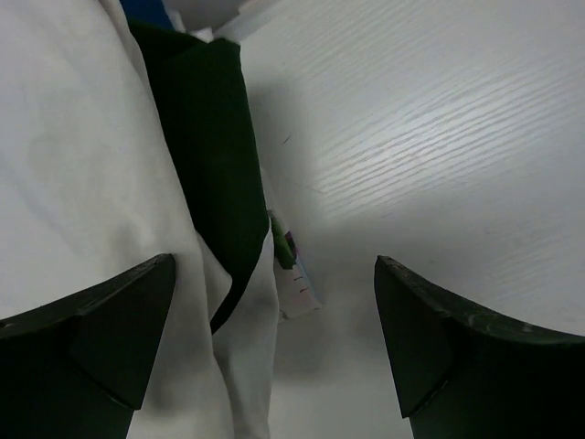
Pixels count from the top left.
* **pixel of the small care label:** x=298, y=285
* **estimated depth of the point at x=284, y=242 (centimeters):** 24.4
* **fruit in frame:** 0
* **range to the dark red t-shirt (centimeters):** no dark red t-shirt in this image
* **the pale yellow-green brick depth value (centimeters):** not in frame
